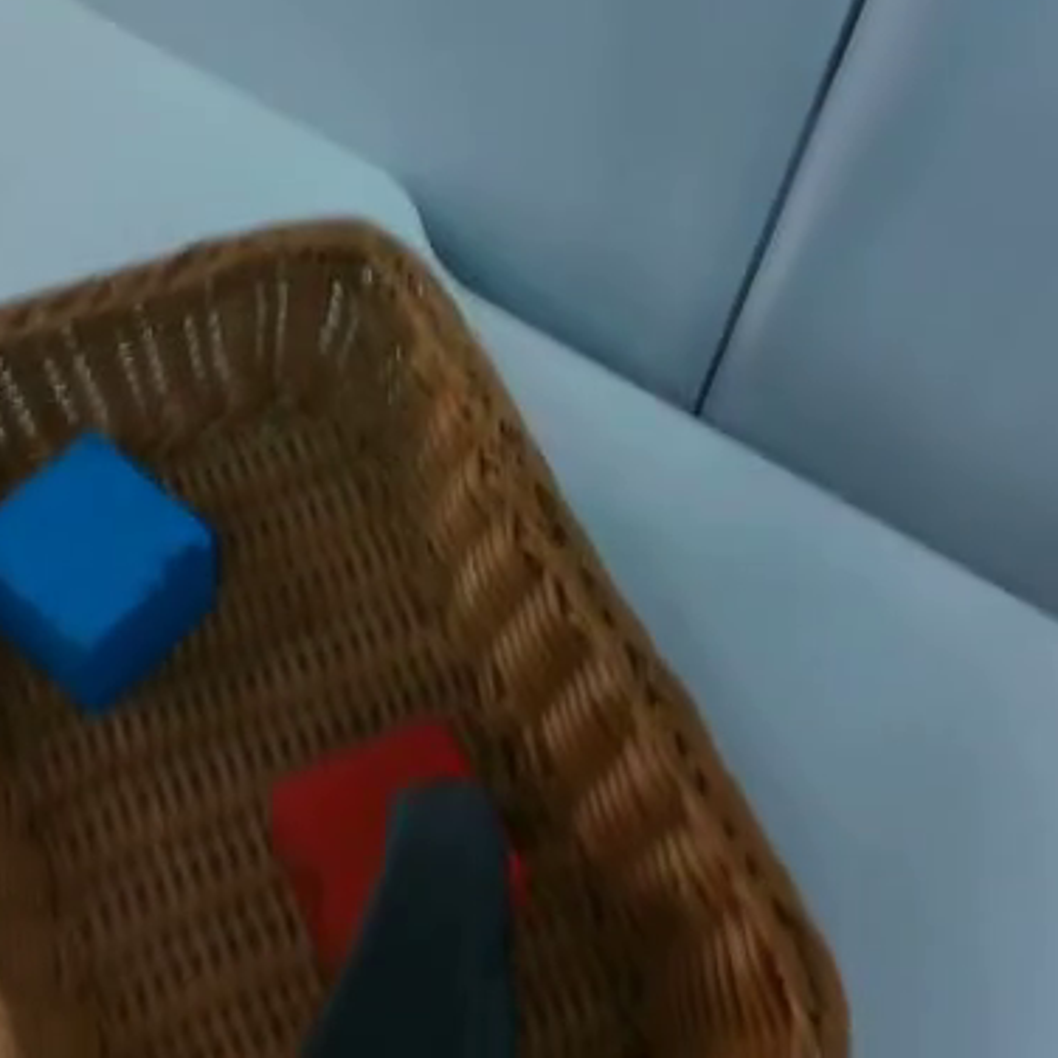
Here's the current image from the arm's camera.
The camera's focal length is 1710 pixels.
Estimate the blue cube at pixel (94, 566)'s real width, not how big it looks in the image. Give it in centimetres. Tell me briefly. Close to 6.5 cm.
Taking depth into account, what's the distance between the basket at pixel (294, 375) and the blue cube at pixel (94, 566) in centimetres? Tell me briefly. About 11.3 cm, straight-line.
